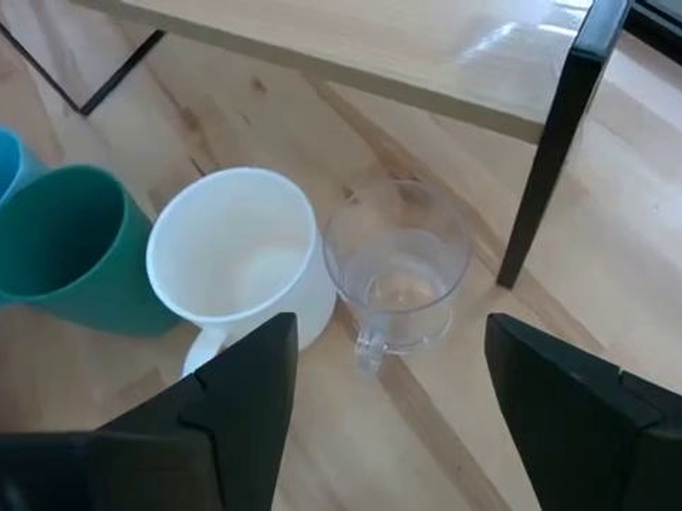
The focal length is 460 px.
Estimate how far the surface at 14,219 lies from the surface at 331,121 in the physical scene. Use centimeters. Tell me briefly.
approx 22.3 centimetres
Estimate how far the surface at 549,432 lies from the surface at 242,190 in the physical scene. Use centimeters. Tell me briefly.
approx 21.0 centimetres
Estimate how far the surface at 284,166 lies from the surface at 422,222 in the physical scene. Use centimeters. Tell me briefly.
approx 11.6 centimetres
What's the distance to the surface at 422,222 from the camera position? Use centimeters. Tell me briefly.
Close to 31.7 centimetres.
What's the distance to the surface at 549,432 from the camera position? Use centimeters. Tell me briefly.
It's 7.9 centimetres away.
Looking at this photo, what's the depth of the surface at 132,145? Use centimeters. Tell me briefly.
Looks like 39.0 centimetres.
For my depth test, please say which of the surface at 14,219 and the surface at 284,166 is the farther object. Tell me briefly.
The surface at 284,166, by depth.
